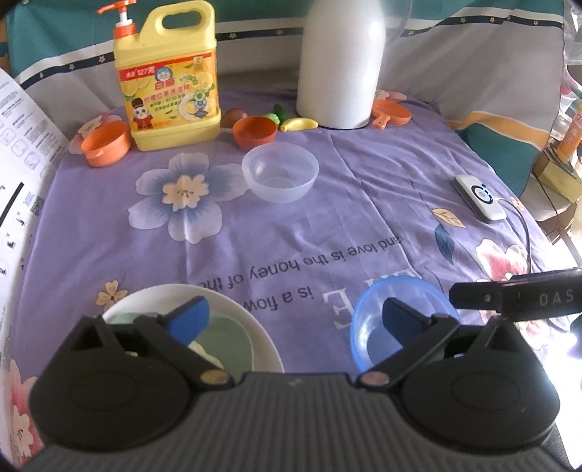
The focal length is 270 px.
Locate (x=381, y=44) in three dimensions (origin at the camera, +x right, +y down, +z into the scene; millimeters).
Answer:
(149, -319, 351)

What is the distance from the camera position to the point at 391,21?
401 mm

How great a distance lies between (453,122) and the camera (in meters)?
0.607

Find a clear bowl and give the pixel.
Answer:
(280, 175)

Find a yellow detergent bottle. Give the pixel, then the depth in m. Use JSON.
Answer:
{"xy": [170, 75], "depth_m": 0.301}

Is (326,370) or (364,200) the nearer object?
(326,370)

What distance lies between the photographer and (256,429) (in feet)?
0.145

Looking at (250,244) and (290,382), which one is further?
(250,244)

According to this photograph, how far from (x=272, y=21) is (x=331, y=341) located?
55.6 centimetres

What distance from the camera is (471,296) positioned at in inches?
6.13

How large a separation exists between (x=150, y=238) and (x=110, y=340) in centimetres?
24.4

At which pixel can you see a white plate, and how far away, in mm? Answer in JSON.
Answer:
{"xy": [234, 307], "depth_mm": 222}

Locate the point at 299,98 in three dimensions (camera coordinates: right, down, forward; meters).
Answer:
(0.015, -0.259, 0.465)

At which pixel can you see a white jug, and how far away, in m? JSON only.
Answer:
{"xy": [341, 64], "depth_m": 0.372}

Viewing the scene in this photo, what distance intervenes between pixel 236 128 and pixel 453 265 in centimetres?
35.5

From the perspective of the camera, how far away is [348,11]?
304 millimetres

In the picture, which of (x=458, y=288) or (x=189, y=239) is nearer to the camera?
(x=458, y=288)

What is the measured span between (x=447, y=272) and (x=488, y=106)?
54.8 centimetres

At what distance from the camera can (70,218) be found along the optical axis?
0.962ft

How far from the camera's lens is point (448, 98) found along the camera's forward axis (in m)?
0.573

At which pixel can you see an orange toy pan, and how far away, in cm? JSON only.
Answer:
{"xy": [390, 111], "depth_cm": 50.9}

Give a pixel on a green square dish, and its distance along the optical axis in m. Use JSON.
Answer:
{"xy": [233, 338], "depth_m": 0.209}

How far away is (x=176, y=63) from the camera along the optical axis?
29.1 centimetres
